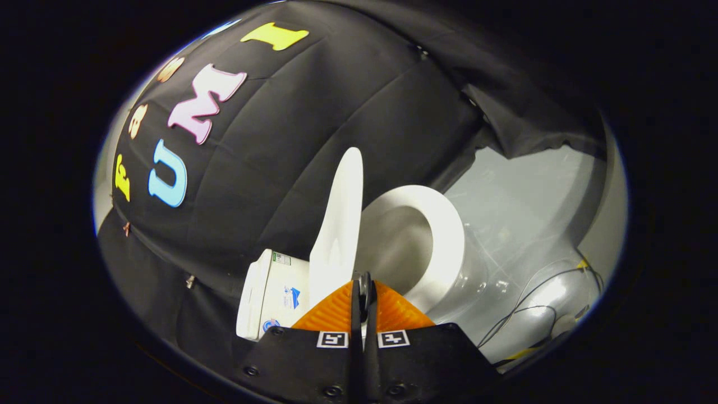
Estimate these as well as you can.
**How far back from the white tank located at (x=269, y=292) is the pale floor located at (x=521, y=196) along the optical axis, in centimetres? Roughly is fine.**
~12 centimetres.

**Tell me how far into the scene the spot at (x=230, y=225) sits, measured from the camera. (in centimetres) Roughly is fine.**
~67 centimetres.

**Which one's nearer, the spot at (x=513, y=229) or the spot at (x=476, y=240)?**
The spot at (x=513, y=229).

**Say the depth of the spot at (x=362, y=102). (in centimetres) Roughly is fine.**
~57 centimetres.

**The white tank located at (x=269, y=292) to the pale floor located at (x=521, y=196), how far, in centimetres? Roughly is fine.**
~90 centimetres.

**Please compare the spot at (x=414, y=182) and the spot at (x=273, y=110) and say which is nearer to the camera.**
The spot at (x=273, y=110).

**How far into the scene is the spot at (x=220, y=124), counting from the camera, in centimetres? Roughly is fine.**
~46 centimetres.

